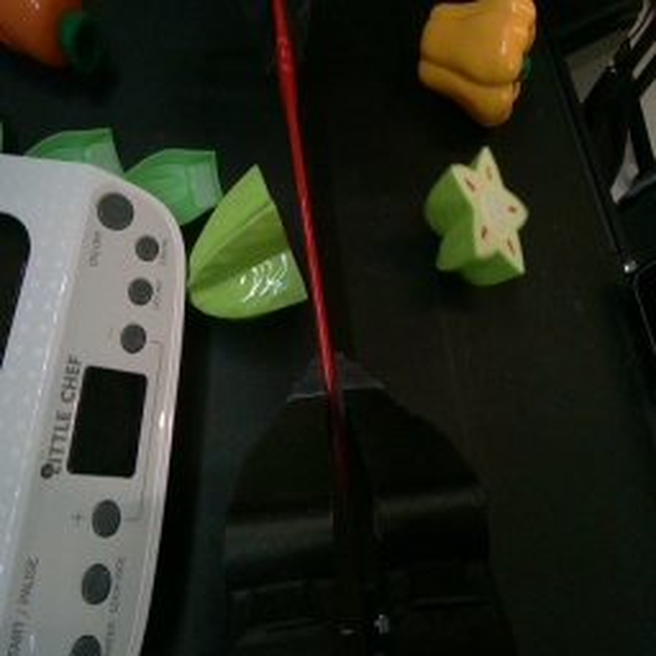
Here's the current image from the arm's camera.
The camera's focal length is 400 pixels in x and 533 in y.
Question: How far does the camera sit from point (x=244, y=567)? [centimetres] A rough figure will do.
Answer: 7 centimetres from the camera.

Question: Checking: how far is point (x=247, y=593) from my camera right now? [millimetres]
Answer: I'd say 74 millimetres.

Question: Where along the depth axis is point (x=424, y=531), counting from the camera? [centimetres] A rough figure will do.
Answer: I'd say 7 centimetres.

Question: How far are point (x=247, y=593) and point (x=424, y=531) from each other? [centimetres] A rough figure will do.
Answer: Roughly 3 centimetres.

